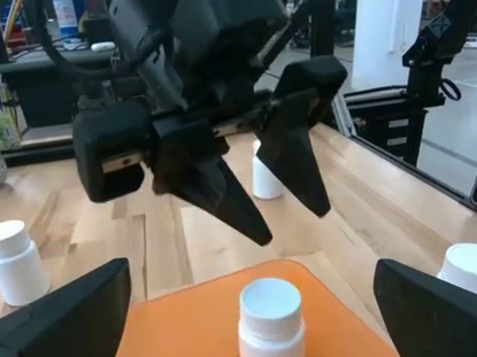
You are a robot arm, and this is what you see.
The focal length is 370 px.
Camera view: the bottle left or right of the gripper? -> Right
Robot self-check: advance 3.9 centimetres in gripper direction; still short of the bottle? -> Yes
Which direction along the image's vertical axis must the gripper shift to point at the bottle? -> Down
